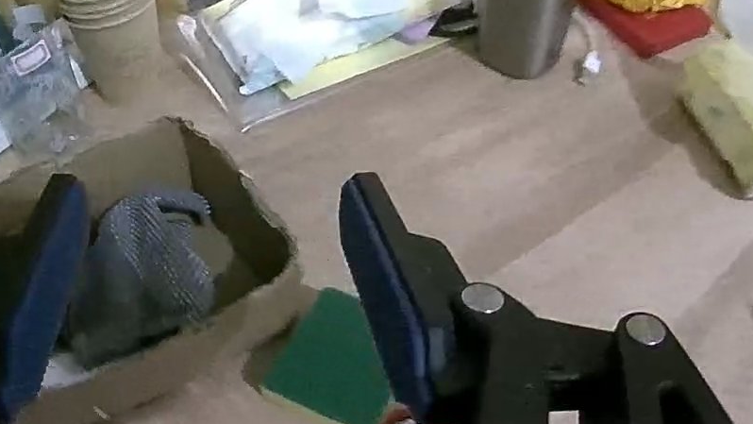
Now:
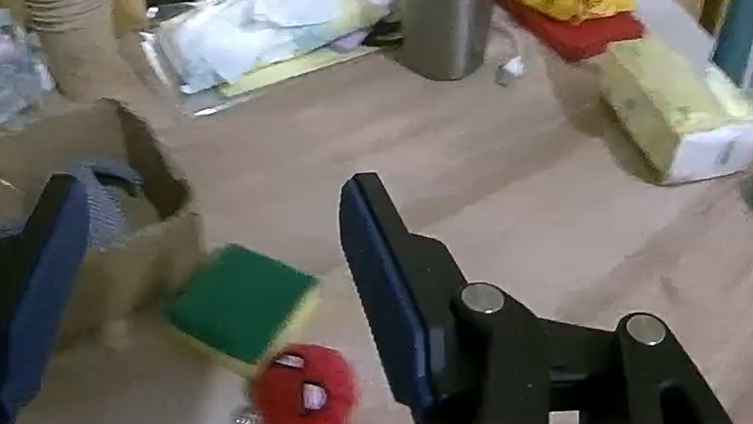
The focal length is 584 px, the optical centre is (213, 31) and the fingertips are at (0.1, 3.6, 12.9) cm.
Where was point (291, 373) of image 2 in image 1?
out of view
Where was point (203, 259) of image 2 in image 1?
[298, 308]
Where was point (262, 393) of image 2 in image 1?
out of view
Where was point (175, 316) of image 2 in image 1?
[268, 375]
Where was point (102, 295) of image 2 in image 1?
[181, 350]
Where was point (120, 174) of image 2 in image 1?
[186, 204]
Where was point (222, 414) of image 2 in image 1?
out of view
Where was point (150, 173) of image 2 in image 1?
[223, 202]
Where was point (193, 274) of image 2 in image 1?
[288, 325]
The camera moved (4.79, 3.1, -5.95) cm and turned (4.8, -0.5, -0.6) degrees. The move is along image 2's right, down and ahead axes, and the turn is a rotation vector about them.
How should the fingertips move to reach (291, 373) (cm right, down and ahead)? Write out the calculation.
Match in image 1: out of view, so can't triangulate
Depth ≈ 23.4 cm
Right of the camera ≈ 3.6 cm
Down from the camera ≈ 15.8 cm
Offset = (right, down, depth) - fingertips = (3.6, 15.8, 23.4) - (0.1, 3.6, 12.9) = (3.5, 12.2, 10.5) cm
Would the fingertips close on that exact spot? no
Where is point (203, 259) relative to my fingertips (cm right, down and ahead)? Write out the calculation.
Match in image 1: (298, 308)
Lens distortion: too large to triangulate
Depth ≈ 31.7 cm
Right of the camera ≈ -0.6 cm
Down from the camera ≈ 13.1 cm
Offset = (right, down, depth) - fingertips = (-0.6, 13.1, 31.7) - (0.1, 3.6, 12.9) = (-0.7, 9.5, 18.8) cm
Would the fingertips close on that exact spot? no
